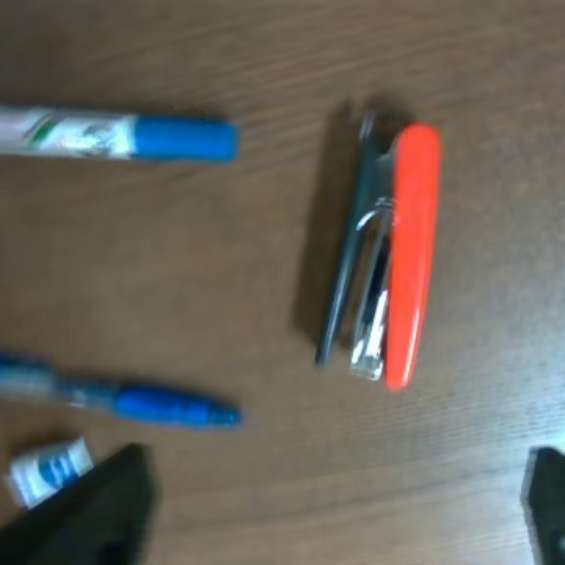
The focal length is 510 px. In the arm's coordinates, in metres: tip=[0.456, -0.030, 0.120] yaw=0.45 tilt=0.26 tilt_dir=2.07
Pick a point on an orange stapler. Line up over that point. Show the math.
Orange stapler: pixel (385, 258)
Going straight down, the gripper lands at: (347, 314)
Offset right in the picture: about 0.014 m
Offset up in the picture: about 0.025 m
Picture right, in the arm's axes = (cos(yaw), sin(yaw)) = (cos(0.45), sin(0.45)) = (0.900, 0.435)
Picture up, in the arm's axes = (-sin(yaw), cos(yaw)) = (-0.435, 0.900)
Move = offset right * picture right + offset up * picture up = 0.014 * (0.900, 0.435) + 0.025 * (-0.435, 0.900) = (0.002, 0.029) m
Target = tip + move = (0.456, -0.030) + (0.002, 0.029) = (0.458, -0.001) m
Distance to move = sqrt(0.002^2 + 0.029^2) = 0.029 m
Lined up before moving (within 0.02 m)? 0.029 >= 0.02, so no
